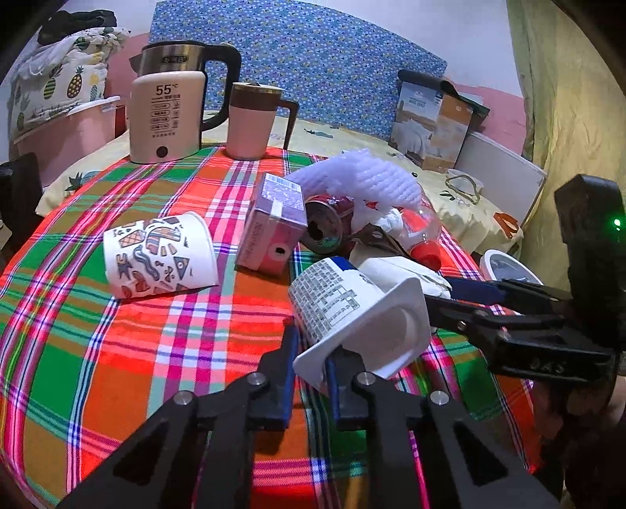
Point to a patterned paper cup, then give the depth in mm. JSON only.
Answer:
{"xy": [157, 254], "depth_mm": 134}

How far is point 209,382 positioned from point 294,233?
0.105 m

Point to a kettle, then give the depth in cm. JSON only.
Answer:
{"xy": [168, 105], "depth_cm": 26.2}

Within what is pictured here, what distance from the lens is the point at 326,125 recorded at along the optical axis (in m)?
1.327

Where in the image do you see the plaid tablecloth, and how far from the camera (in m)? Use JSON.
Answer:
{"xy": [117, 352], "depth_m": 0.103}

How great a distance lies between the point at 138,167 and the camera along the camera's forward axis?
0.286m

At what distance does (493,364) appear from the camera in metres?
0.083

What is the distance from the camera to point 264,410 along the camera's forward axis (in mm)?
66

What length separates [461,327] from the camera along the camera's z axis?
0.115m

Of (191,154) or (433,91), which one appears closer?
(191,154)

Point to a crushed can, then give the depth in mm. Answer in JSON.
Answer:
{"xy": [329, 227], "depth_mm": 199}

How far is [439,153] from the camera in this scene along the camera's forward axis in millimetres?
1159

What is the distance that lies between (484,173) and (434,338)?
144.5 centimetres

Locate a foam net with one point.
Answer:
(364, 180)

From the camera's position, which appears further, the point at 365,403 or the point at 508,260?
the point at 508,260

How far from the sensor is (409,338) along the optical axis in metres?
0.111

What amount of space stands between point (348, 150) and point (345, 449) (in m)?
1.093

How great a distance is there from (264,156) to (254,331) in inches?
14.35

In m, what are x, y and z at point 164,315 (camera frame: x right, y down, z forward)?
(-0.093, 0.029, 0.133)

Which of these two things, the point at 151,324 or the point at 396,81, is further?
the point at 396,81

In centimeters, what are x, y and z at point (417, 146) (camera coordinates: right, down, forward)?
(63.7, -73.2, 119.3)

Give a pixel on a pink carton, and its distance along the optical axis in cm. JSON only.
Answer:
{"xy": [270, 231], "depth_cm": 15.4}

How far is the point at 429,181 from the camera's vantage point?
94.2cm
